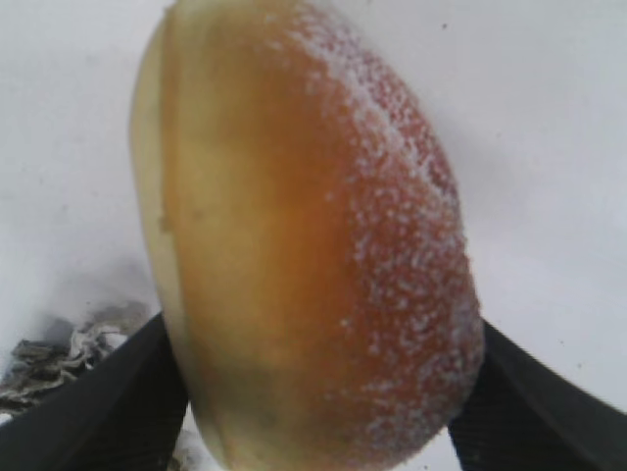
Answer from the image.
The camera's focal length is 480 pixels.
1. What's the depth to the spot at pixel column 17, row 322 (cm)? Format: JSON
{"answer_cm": 14.4}
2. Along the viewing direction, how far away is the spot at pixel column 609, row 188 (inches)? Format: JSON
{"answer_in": 5.3}
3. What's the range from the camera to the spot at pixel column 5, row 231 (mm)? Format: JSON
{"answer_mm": 132}
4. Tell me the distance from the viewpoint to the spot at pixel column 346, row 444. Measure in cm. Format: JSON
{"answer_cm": 7.9}
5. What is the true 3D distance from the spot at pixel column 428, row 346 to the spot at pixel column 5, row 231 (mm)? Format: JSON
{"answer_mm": 117}
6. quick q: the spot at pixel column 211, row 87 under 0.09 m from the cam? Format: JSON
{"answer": true}
